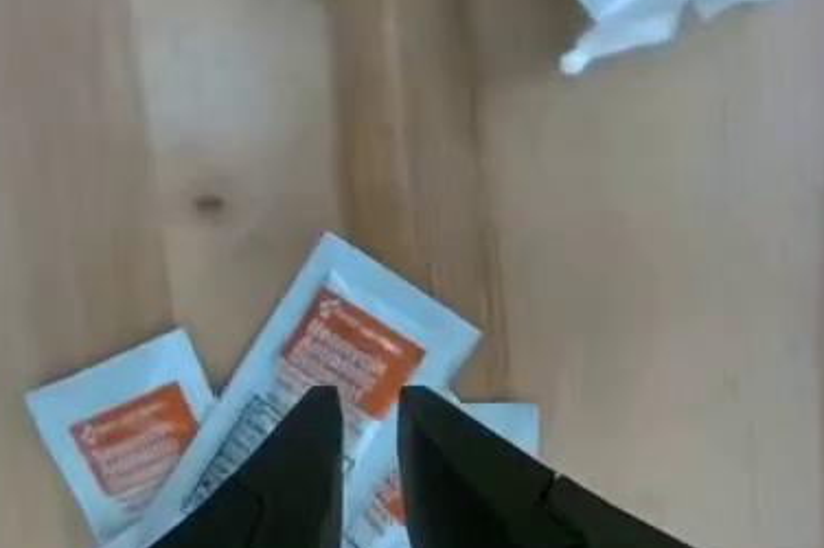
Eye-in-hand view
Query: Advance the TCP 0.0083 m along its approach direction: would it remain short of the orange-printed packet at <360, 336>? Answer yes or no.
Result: Yes.
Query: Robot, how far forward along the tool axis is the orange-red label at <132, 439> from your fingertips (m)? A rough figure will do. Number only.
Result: 0.02
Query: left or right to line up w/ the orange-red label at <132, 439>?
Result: left
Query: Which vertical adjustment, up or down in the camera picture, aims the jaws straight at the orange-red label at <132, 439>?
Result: down
